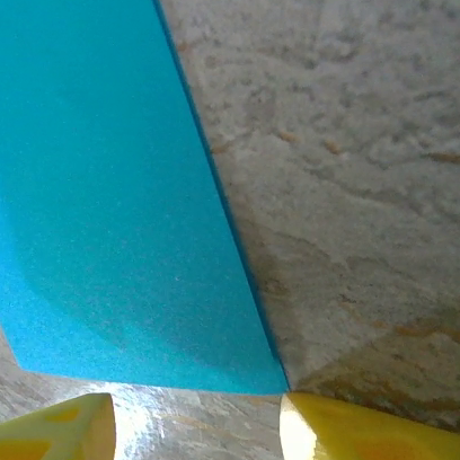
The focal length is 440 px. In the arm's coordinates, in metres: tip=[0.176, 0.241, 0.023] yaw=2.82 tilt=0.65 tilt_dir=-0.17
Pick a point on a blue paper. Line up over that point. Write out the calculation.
Blue paper: at (37, 91)
Going straight down, the gripper lands at: (226, 381)
Offset right in the image ≈ -0.045 m
Offset up in the image ≈ 0.060 m
Image right, in the arm's axes = (cos(yaw), sin(yaw)) = (cos(2.82), sin(2.82)) = (-0.949, 0.316)
Image up, in the arm's axes = (-sin(yaw), cos(yaw)) = (-0.316, -0.949)
Move = offset right · image right + offset up · image up = -0.045 · (-0.949, 0.316) + 0.060 · (-0.316, -0.949) = (0.024, -0.071) m
Target = tip + move = (0.176, 0.241) + (0.024, -0.071) = (0.200, 0.170) m
Distance to move = √(0.024² + (-0.071)²) = 0.075 m
Lined up before moving (within 0.02 m)? 0.075 ≥ 0.02, so no
